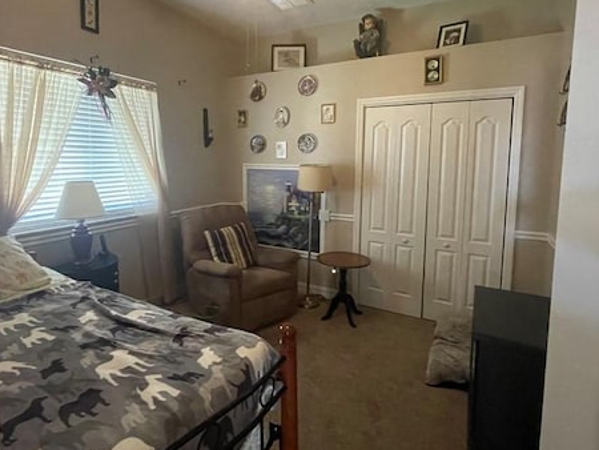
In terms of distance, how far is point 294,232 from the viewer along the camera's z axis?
4.03m

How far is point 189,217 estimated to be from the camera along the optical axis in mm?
3374

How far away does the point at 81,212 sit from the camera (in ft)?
7.99

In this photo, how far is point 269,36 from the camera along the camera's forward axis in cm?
401

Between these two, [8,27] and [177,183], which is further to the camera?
[177,183]

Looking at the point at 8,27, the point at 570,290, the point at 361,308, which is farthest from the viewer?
the point at 361,308

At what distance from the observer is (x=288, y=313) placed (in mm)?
3452

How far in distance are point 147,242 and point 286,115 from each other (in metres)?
1.95

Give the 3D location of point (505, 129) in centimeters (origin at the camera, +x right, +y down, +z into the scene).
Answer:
(166, -79, 302)

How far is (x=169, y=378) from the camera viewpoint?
126 centimetres

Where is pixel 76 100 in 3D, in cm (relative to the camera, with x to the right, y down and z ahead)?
(-174, -97, 259)

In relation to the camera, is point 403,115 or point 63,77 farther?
point 403,115

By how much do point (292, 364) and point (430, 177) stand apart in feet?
8.02

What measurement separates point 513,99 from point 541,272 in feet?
4.56

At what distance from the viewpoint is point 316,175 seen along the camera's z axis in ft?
11.3

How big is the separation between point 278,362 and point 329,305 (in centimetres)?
234

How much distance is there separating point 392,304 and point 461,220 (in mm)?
1037

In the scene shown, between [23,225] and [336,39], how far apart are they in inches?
132

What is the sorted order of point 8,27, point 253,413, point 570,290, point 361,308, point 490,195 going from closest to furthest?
point 570,290, point 253,413, point 8,27, point 490,195, point 361,308

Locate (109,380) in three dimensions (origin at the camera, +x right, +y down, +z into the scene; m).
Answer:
(-0.65, 0.52, 1.24)

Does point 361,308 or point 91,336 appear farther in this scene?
point 361,308

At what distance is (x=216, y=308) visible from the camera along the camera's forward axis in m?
3.06

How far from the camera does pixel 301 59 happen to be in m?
3.84
